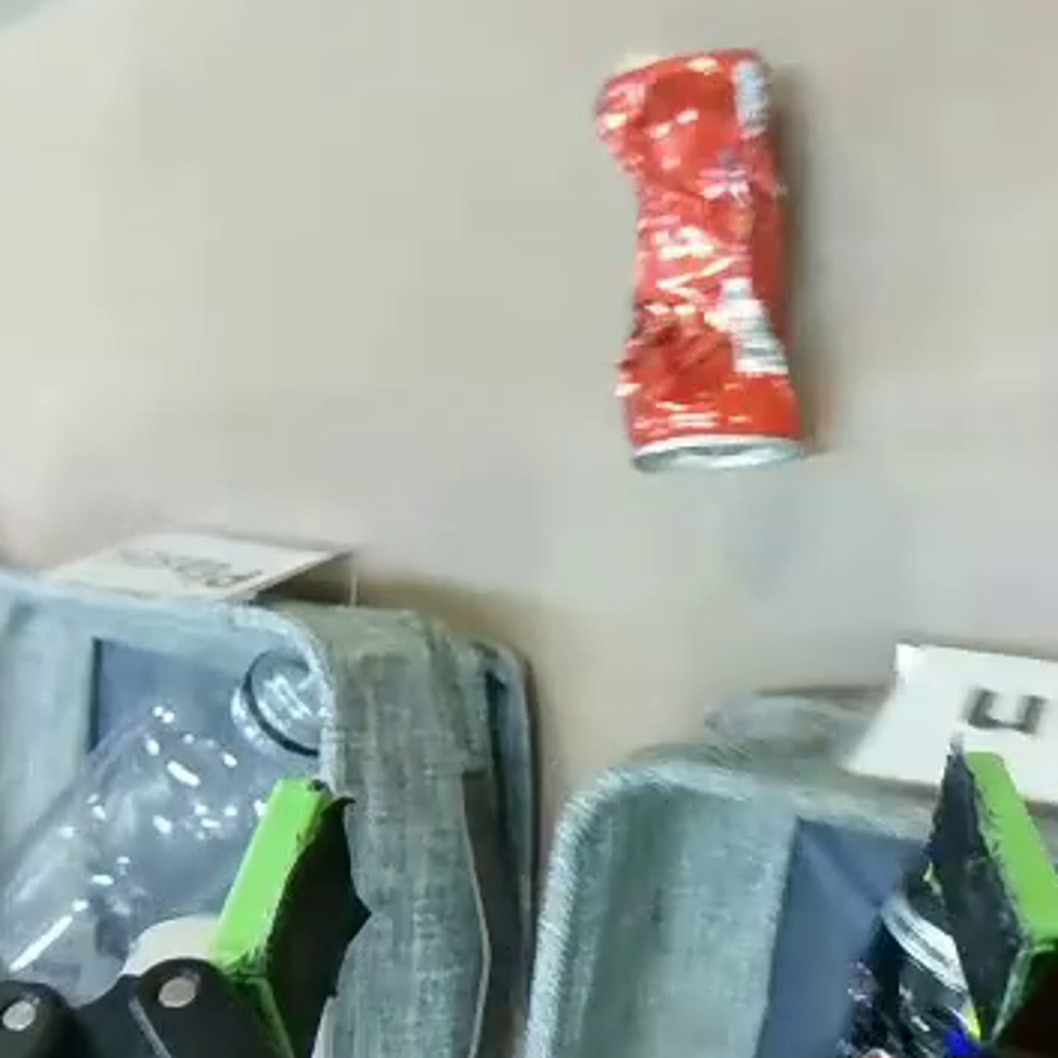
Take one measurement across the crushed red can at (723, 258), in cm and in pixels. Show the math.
Actual span ≈ 4.3 cm
Edge pixels: (635, 266), (781, 254)
Apparent span = √((781 - 635)² + (266 - 254)²) = 146 px
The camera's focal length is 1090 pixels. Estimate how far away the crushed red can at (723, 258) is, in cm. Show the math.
Depth = focal length × actual span / apparent span = 1090 × 4.3 / 146 = 32.1 cm
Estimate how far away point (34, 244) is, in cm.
52.7
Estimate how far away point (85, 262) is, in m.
0.501
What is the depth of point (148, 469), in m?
0.469
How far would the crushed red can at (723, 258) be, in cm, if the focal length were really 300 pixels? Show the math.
Depth = focal length × actual span / apparent span = 300 × 4.3 / 146 = 8.8 cm
